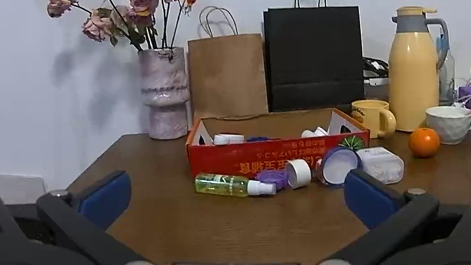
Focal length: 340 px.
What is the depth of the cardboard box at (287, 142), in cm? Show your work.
Actual size ≈ 33.1 cm
Endpoints: (186, 150), (369, 136)
Size in the image = √((369 − 186)² + (150 − 136)²) = 184 px
Distance from the camera = focal length × actual size / size in the image = 340 × 33.1 / 184 = 61.2 cm
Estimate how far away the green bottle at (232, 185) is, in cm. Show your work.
Actual size ≈ 13.2 cm
Endpoints: (194, 182), (275, 190)
Size in the image = √((275 − 194)² + (190 − 182)²) = 81 px
Distance from the camera = focal length × actual size / size in the image = 340 × 13.2 / 81 = 55.4 cm
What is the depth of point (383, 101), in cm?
88.5
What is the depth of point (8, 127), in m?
0.977
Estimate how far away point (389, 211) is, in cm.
9.9
